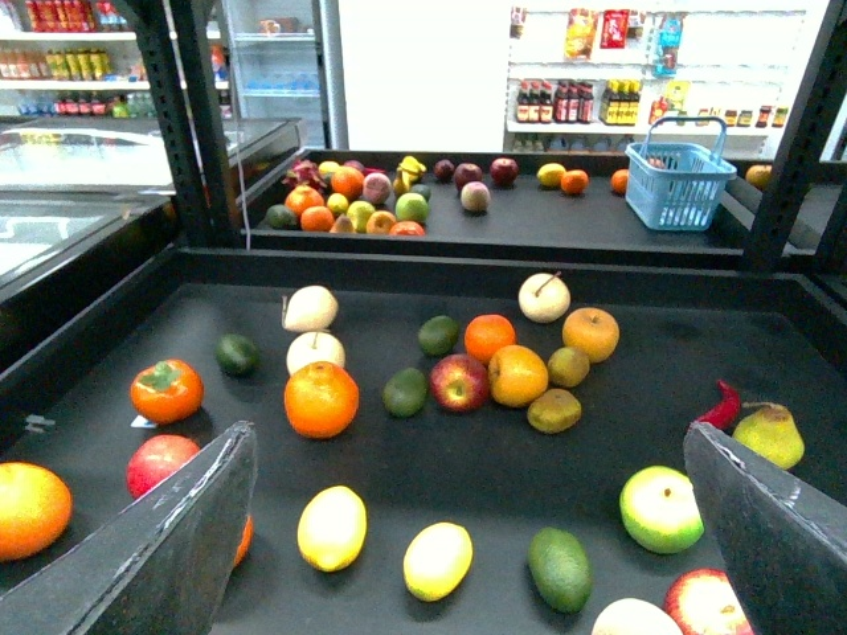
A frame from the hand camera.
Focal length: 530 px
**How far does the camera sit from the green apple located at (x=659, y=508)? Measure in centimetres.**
The green apple located at (x=659, y=508) appears at a camera distance of 53 centimetres.

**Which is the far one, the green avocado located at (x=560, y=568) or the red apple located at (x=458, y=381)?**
Between the green avocado located at (x=560, y=568) and the red apple located at (x=458, y=381), the one lying at greater depth is the red apple.

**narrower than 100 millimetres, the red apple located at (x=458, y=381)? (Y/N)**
Y

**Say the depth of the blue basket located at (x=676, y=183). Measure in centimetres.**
The blue basket located at (x=676, y=183) appears at a camera distance of 123 centimetres.

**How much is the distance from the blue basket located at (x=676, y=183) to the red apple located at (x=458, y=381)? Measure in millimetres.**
The distance of the blue basket located at (x=676, y=183) from the red apple located at (x=458, y=381) is about 861 millimetres.

